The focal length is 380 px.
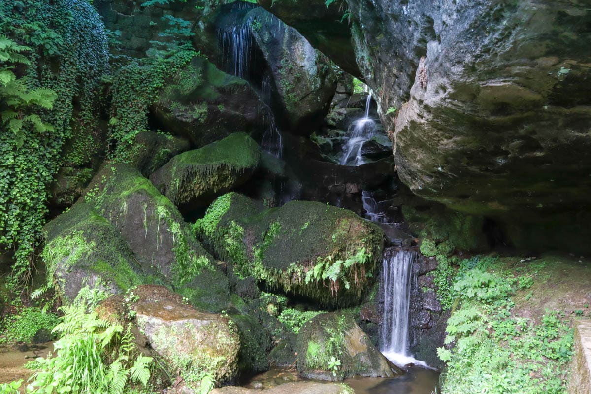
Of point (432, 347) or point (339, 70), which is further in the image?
point (339, 70)

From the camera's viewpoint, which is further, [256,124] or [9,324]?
[256,124]

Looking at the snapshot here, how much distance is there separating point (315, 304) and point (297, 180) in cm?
462

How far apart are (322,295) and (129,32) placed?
10120 mm

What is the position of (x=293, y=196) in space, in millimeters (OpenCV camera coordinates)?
(-69, -8, 12016)

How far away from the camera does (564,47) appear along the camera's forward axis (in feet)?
10.8

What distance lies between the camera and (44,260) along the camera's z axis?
7617 millimetres

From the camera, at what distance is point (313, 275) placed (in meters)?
8.02

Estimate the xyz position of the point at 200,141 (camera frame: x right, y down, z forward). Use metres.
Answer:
(-2.68, -1.56, 10.80)

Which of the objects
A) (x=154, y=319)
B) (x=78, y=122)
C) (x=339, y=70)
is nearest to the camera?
(x=154, y=319)

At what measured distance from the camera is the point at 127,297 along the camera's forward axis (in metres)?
6.55

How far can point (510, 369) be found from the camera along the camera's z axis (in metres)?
4.79

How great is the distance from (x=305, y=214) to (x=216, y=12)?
8.33 meters

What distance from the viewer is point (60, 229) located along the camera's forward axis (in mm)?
7898

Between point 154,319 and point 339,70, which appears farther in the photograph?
point 339,70

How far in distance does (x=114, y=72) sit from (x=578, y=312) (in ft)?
38.8

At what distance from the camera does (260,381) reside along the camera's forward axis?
252 inches

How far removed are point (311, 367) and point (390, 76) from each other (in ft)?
16.5

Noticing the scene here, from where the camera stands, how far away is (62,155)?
898 centimetres

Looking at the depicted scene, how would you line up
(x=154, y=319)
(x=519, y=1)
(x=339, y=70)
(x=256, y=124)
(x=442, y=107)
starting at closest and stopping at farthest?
(x=519, y=1) → (x=442, y=107) → (x=154, y=319) → (x=256, y=124) → (x=339, y=70)

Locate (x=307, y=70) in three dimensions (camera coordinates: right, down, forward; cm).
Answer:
(39, -426, 1291)

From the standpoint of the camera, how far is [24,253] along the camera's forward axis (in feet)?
26.0

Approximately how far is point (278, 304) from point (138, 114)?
626cm
